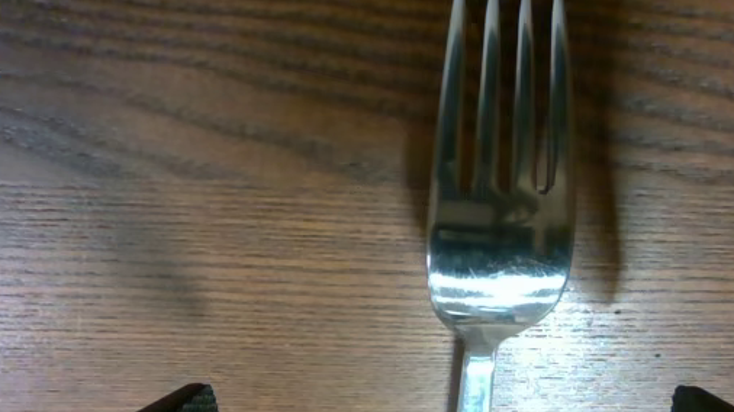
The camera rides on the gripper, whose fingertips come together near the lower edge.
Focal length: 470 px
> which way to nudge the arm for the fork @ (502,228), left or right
For alignment with the fork @ (502,228), the direction of travel is right.
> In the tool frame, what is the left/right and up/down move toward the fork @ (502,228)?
To center the fork @ (502,228) on the tool axis, the gripper moves 1.2 cm right and 3.7 cm up.
